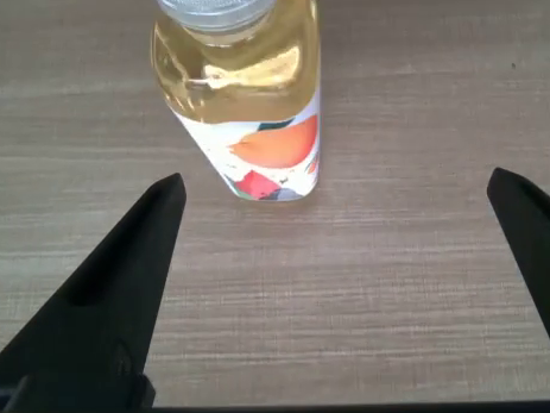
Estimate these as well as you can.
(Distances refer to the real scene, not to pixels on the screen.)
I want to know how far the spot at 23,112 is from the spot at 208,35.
24.4 cm
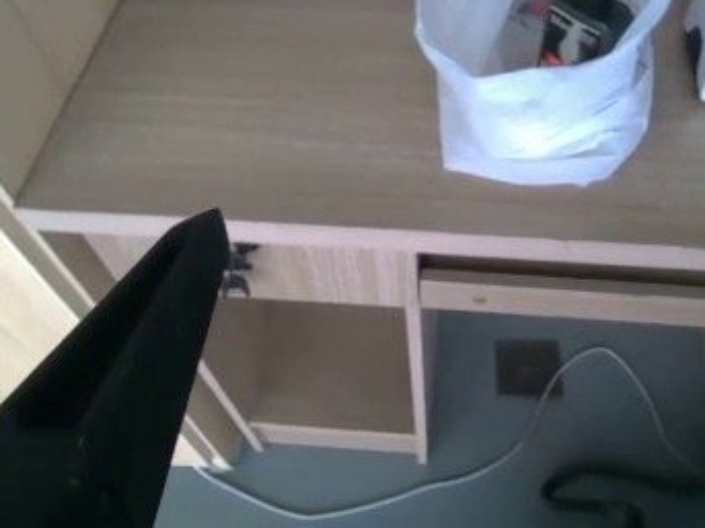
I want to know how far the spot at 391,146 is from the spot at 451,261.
11.5 cm
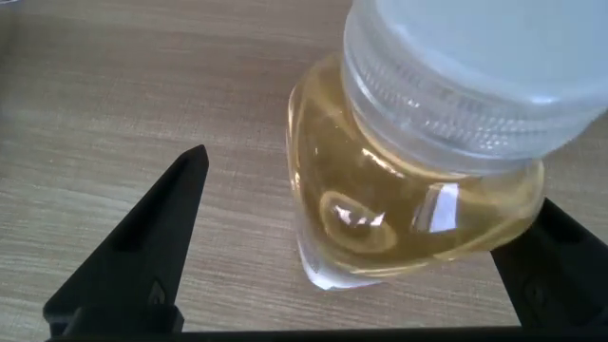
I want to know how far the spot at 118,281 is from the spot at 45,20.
32.0 cm
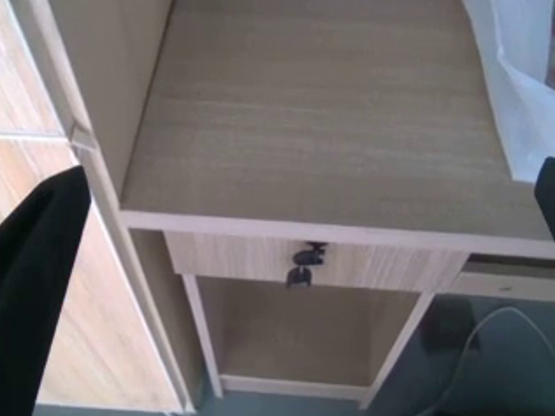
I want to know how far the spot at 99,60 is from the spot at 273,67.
21.6 cm
